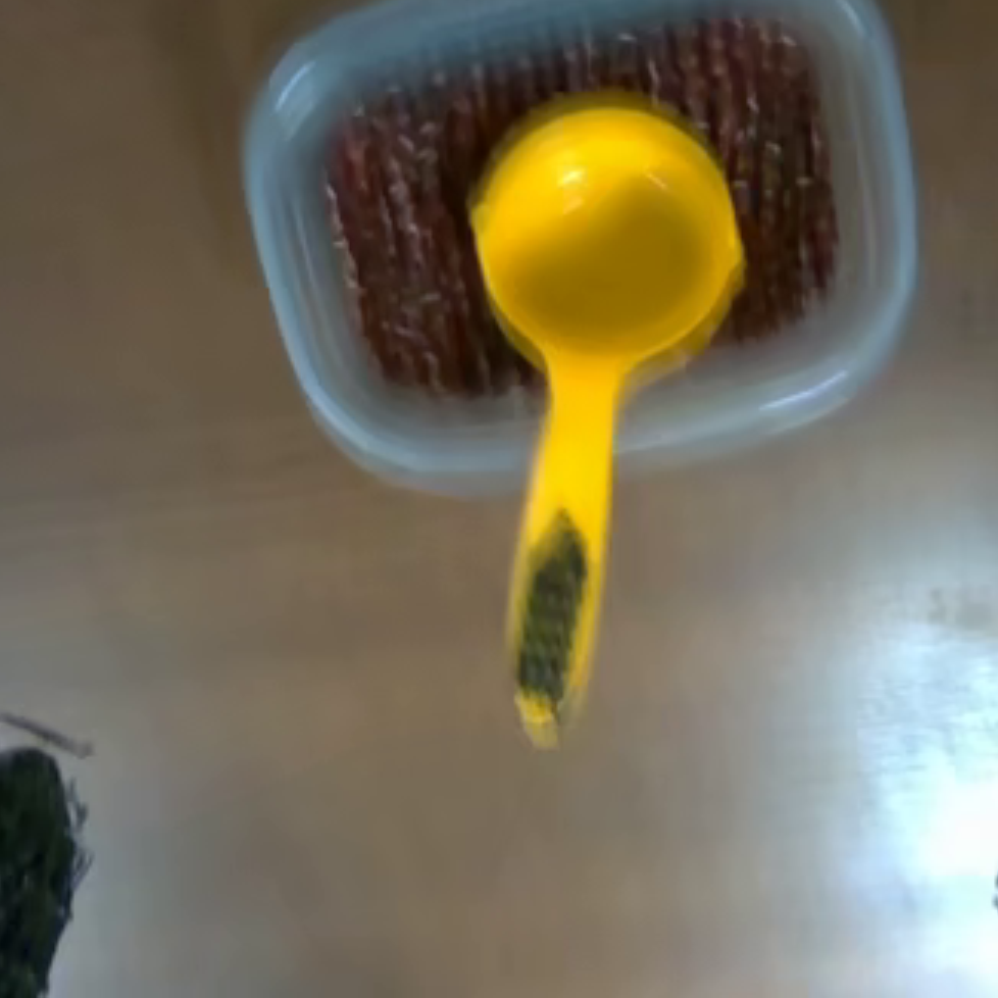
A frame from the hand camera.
- Compute the distance between the fingertips and the yellow scoop.
- 7.2 in
